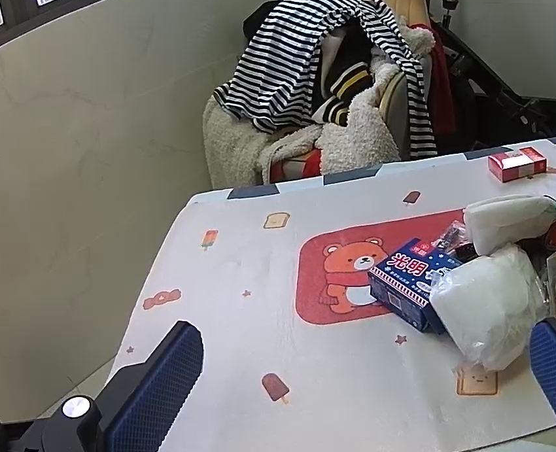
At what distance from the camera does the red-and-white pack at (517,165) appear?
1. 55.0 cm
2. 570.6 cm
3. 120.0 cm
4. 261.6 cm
1. 55.0 cm
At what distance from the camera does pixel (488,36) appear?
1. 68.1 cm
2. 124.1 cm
2. 124.1 cm
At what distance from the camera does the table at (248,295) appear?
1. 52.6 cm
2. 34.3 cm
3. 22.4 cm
1. 52.6 cm
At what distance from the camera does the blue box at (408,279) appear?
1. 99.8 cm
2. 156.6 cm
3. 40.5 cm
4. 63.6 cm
3. 40.5 cm
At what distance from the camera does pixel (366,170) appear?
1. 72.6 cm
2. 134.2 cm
1. 72.6 cm
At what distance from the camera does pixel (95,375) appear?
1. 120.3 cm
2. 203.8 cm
1. 120.3 cm
